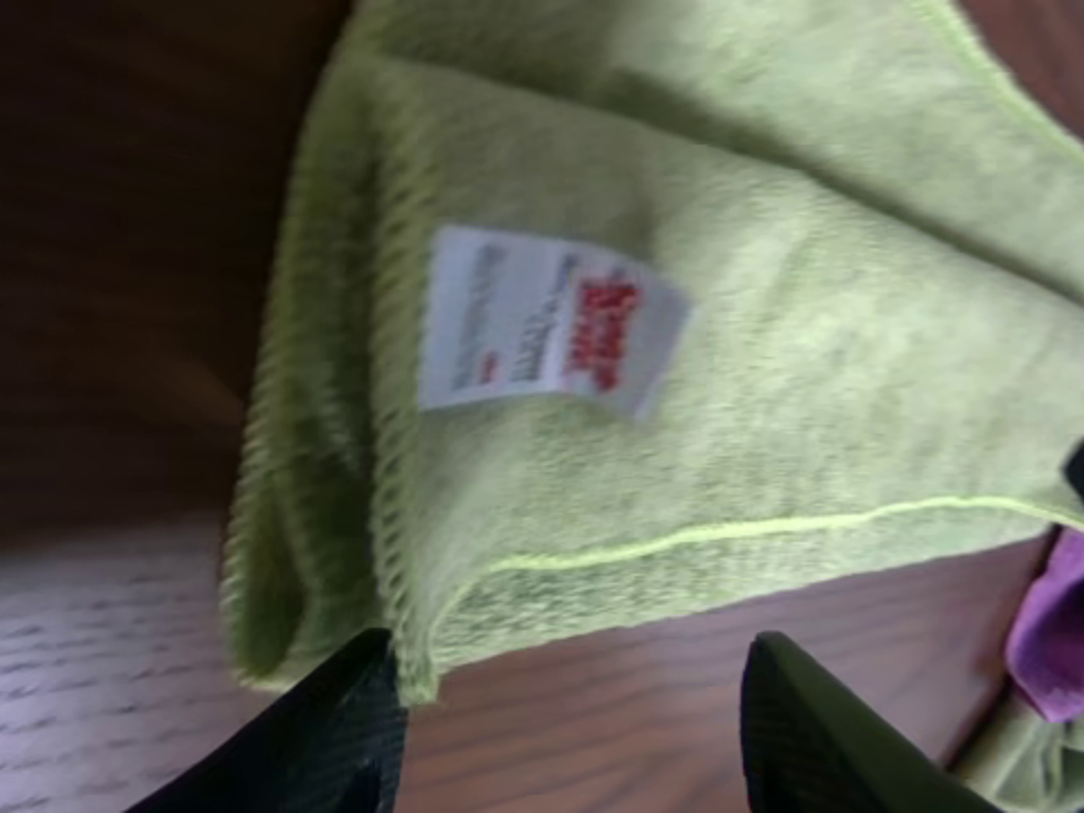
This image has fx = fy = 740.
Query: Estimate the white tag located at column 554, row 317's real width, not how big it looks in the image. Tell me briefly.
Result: 2.3 cm wide.
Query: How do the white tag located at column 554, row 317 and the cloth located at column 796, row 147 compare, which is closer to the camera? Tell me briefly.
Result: The white tag sits closer.
